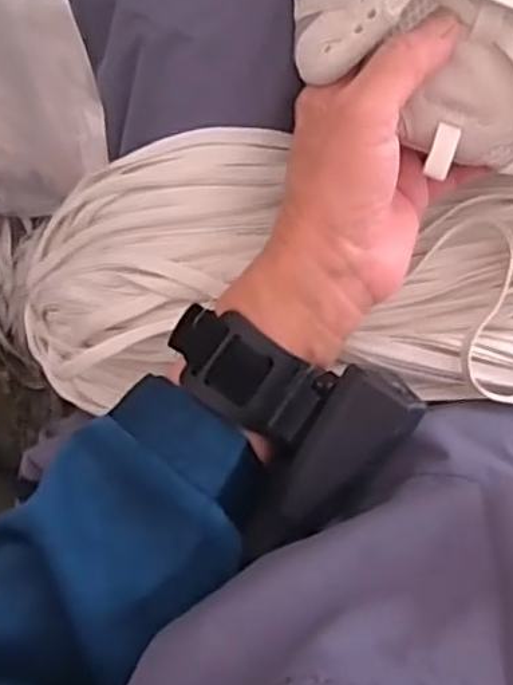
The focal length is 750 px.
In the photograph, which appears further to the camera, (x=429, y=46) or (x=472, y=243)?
(x=472, y=243)

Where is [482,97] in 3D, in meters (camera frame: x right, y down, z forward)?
(0.094, -0.102, 0.300)

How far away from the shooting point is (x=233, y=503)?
12.96 inches

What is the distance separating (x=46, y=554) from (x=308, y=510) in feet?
0.319

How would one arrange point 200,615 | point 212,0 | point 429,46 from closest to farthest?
point 200,615, point 429,46, point 212,0

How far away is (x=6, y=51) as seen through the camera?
2.104 feet

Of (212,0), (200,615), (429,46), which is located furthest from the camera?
(212,0)

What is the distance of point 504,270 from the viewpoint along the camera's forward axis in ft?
1.126

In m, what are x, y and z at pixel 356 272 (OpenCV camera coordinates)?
(0.040, -0.028, 0.294)

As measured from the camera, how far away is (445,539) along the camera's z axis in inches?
10.37

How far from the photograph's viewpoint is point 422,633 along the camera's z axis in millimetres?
221

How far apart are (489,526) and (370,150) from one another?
0.146 metres

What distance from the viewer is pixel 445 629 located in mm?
222

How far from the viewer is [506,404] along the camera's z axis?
1.130 ft

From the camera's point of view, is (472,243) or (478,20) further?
(472,243)

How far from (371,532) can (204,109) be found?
0.209 meters

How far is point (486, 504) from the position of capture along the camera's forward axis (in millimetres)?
275

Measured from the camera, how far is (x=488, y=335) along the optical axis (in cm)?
34.4

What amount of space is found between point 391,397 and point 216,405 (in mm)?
68

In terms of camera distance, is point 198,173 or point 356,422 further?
point 198,173

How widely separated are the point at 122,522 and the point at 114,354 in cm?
9.4

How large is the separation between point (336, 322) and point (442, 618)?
0.122 meters

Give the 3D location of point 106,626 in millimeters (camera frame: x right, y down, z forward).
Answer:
(-53, 102, 280)
